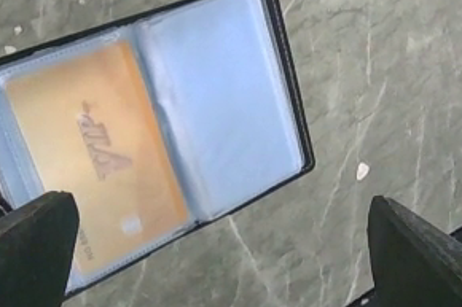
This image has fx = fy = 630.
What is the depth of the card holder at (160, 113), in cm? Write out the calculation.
Actual size ~ 9.8 cm
Opposite edges: (82, 33), (151, 251)
Size in the image = sqrt((151 - 82)**2 + (251 - 33)**2) = 229 px
Depth = focal length * actual size / size in the image = 630 * 9.8 / 229 = 27.0 cm
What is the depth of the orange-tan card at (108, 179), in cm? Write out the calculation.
Actual size ~ 8.5 cm
Opposite edges: (65, 61), (134, 250)
Size in the image = sqrt((134 - 65)**2 + (250 - 61)**2) = 201 px
Depth = focal length * actual size / size in the image = 630 * 8.5 / 201 = 26.6 cm
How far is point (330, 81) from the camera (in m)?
0.34
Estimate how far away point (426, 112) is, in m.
0.38
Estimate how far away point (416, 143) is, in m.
0.38
